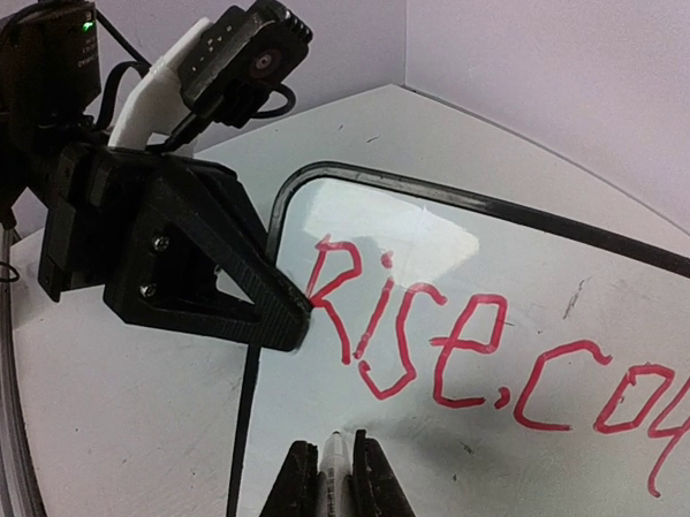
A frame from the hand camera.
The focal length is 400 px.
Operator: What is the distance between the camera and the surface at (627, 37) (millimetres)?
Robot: I'd estimate 372 mm.
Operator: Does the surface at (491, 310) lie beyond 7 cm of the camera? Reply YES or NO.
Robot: YES.
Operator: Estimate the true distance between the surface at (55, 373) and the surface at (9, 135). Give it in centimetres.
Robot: Straight line: 22.8 cm.
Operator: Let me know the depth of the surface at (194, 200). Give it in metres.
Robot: It's about 0.136 m away.
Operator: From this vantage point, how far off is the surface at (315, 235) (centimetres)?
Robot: I'd say 13.6 cm.
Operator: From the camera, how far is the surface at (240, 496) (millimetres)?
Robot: Around 166 mm.
